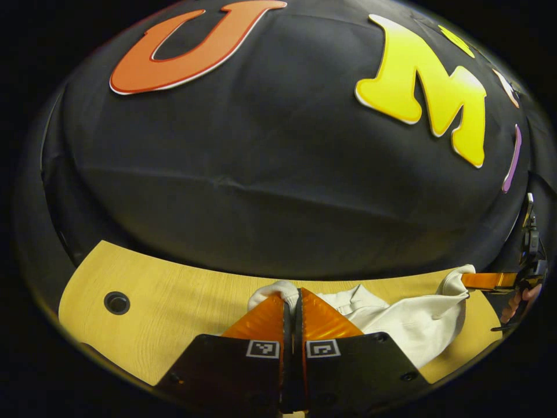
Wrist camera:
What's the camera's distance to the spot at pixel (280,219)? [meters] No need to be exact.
0.25 m, roughly.
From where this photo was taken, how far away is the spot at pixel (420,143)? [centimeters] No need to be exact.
The spot at pixel (420,143) sits about 19 cm away.
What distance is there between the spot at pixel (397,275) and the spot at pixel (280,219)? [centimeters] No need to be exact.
Somewhere around 34 cm.
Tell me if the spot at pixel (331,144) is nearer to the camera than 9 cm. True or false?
false
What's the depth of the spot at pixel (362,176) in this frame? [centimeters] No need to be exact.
22 cm.
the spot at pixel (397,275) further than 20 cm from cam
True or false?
true
